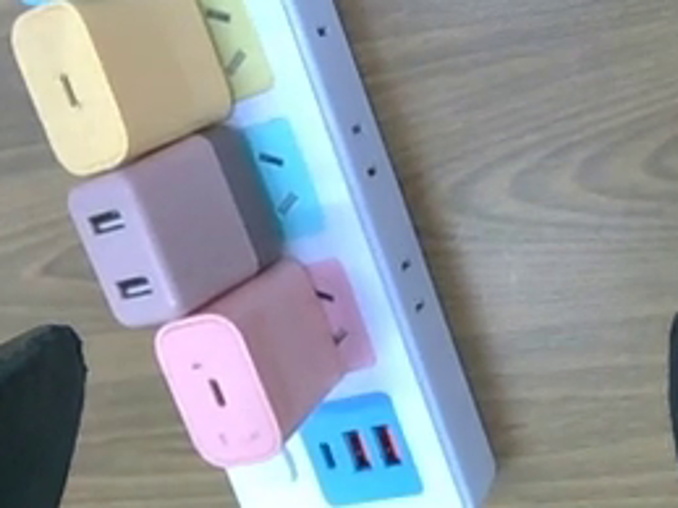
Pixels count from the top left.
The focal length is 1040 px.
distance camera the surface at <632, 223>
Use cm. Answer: The depth of the surface at <632, 223> is 28.9 cm.
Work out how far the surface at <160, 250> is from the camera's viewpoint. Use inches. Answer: In camera coordinates, the surface at <160, 250> has a depth of 10.3 in.
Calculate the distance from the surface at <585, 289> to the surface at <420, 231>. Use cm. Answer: Straight-line distance, the surface at <585, 289> to the surface at <420, 231>: 5.3 cm.
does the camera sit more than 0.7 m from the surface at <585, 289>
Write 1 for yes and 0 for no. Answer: 0
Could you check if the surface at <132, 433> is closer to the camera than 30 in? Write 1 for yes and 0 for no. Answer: 1
